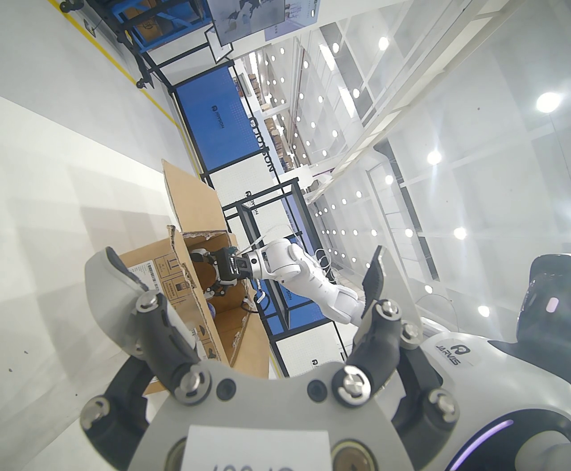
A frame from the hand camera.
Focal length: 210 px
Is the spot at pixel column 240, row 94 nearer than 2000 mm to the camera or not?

No

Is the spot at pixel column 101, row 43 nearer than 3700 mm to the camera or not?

Yes

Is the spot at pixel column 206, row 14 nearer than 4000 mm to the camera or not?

Yes

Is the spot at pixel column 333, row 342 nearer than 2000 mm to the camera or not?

No

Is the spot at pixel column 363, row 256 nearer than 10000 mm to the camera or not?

Yes

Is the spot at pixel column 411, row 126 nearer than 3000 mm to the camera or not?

No

